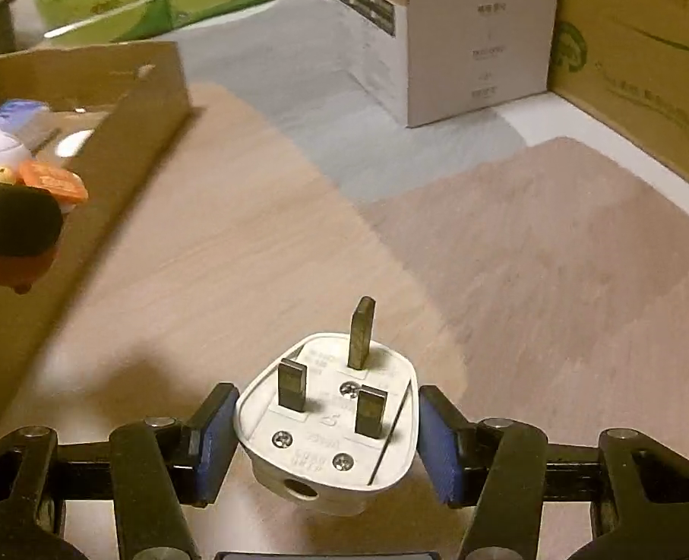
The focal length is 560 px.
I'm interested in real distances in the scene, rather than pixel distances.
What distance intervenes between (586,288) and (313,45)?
0.345 meters

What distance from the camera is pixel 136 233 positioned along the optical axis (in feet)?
1.096

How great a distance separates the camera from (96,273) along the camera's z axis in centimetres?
31.3

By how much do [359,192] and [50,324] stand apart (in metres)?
0.200

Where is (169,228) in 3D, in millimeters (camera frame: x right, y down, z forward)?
(-107, -31, 335)

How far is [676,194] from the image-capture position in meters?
0.331

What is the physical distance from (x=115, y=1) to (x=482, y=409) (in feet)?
1.702

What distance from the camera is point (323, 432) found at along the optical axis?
0.129m

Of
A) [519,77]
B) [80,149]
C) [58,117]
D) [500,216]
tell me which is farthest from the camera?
[58,117]

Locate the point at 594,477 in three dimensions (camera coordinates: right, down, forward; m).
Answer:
(0.040, 0.032, 0.081)

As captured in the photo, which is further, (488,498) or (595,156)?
(595,156)

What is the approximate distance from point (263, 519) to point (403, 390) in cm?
11.2

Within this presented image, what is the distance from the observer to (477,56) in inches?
14.58

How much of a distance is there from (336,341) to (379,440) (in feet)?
0.112

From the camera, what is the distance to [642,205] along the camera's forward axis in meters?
0.325

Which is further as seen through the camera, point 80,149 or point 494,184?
point 494,184

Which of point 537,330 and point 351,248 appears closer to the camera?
point 537,330

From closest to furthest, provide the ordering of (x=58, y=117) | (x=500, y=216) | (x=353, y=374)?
1. (x=353, y=374)
2. (x=500, y=216)
3. (x=58, y=117)

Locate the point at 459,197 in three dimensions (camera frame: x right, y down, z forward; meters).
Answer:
(0.070, -0.050, 0.339)

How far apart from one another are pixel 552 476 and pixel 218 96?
42.5 cm

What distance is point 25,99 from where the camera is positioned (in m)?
0.441

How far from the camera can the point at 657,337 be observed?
25.9 cm

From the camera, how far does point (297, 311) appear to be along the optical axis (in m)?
0.286
